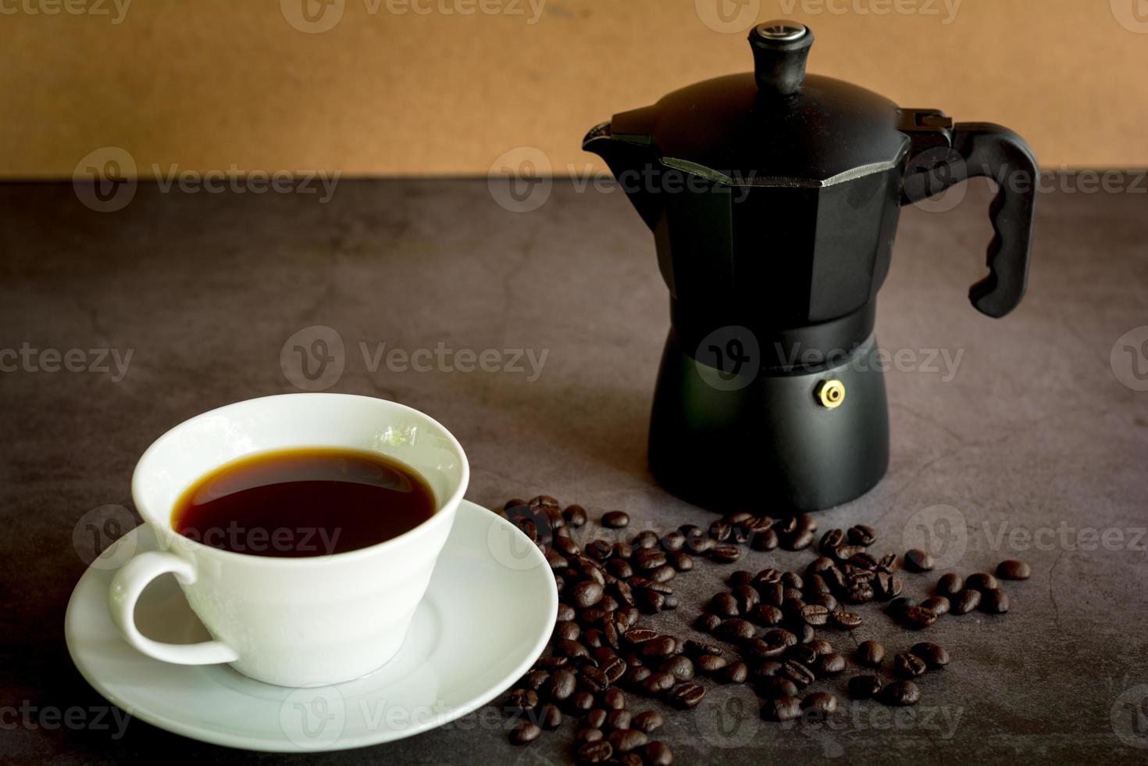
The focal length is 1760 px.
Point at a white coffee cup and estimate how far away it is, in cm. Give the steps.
Location: (293, 590)
Edges: (124, 631), (465, 456)
Apparent span = √((465 − 124)² + (631 − 456)²) = 383 px
Actual span ≈ 11.7 cm
Depth = focal length × actual span ÷ apparent span = 1760 × 11.7 ÷ 383 = 53.8 cm
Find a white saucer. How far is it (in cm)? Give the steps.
Location: (364, 711)
Edges: (88, 680), (554, 621)
Apparent span = √((554 − 88)² + (680 − 621)²) = 470 px
Actual span ≈ 14.6 cm
Depth = focal length × actual span ÷ apparent span = 1760 × 14.6 ÷ 470 = 54.7 cm
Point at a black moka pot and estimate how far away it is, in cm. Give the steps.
Location: (790, 266)
Edges: (742, 508), (811, 32)
Apparent span = √((811 − 742)² + (508 − 32)²) = 481 px
Actual span ≈ 17.3 cm
Depth = focal length × actual span ÷ apparent span = 1760 × 17.3 ÷ 481 = 63.3 cm
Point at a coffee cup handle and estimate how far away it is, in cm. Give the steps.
Location: (132, 592)
Edges: (125, 565), (199, 663)
Apparent span = √((199 − 125)² + (663 − 565)²) = 123 px
Actual span ≈ 3.6 cm
Depth = focal length × actual span ÷ apparent span = 1760 × 3.6 ÷ 123 = 51.5 cm
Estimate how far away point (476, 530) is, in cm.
61.4
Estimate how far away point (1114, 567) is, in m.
0.65
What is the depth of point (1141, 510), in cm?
69.1
